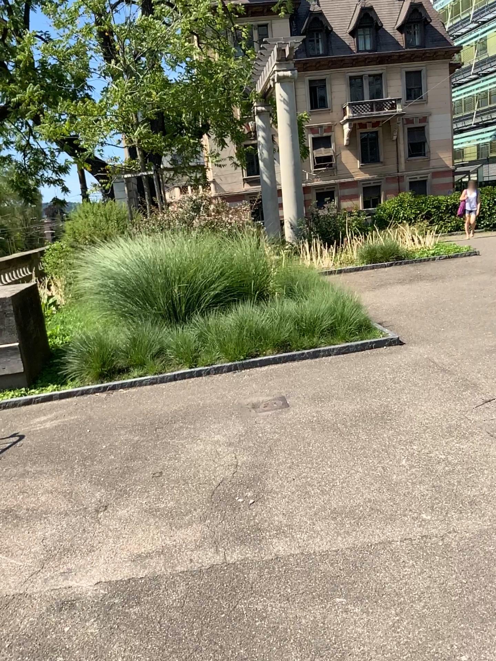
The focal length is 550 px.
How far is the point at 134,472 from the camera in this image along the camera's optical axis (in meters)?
3.39

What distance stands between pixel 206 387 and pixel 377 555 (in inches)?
111

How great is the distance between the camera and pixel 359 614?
200cm

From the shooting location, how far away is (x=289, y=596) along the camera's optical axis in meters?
2.15

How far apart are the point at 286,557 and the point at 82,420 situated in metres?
2.52

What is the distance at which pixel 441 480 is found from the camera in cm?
279

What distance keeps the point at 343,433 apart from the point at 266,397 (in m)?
1.02

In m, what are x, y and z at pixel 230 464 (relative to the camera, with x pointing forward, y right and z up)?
(3.32, -0.10, -0.85)

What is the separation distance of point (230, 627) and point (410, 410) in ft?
7.02

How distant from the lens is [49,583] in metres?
2.45

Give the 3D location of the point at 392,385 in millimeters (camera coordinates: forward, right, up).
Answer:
(4285, 1127, -475)

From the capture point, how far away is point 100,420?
14.4 feet

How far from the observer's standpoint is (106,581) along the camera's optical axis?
7.91 ft

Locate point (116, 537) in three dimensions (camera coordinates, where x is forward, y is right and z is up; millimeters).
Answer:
(2730, -643, -1053)

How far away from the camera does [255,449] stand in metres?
3.49

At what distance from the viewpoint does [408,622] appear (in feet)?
6.35

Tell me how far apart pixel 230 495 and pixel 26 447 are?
1846mm

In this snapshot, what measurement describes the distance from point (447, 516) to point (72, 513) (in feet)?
6.31
